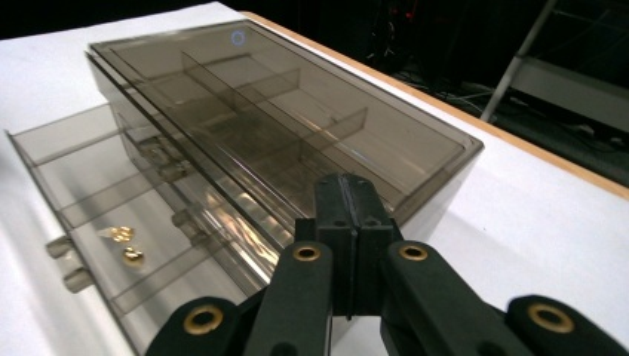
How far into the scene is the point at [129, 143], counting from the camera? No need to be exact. 26 centimetres
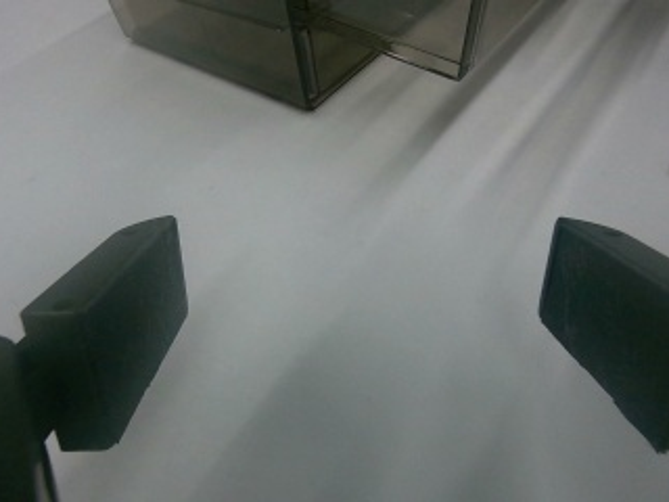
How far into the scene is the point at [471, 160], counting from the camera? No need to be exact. 17 centimetres
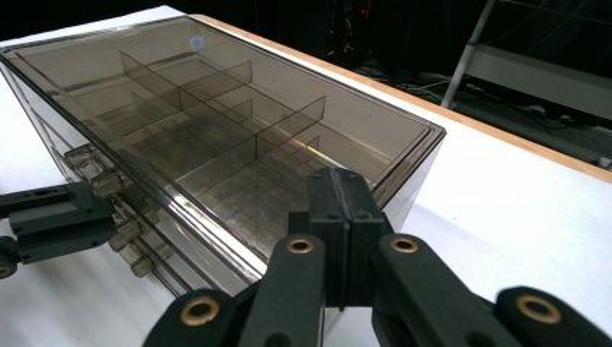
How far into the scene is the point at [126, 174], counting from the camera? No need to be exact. 12 centimetres
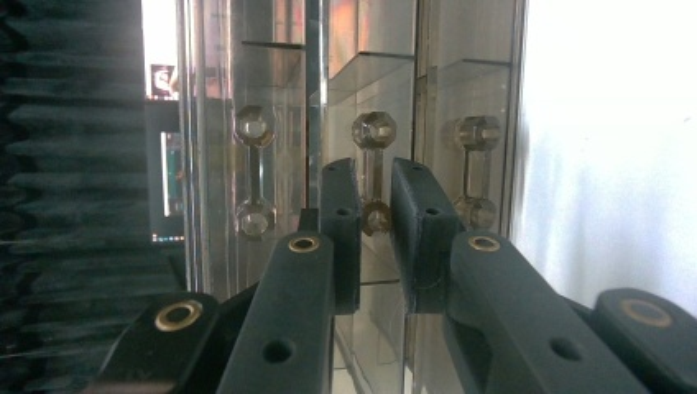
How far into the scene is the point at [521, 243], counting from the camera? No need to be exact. 12 centimetres
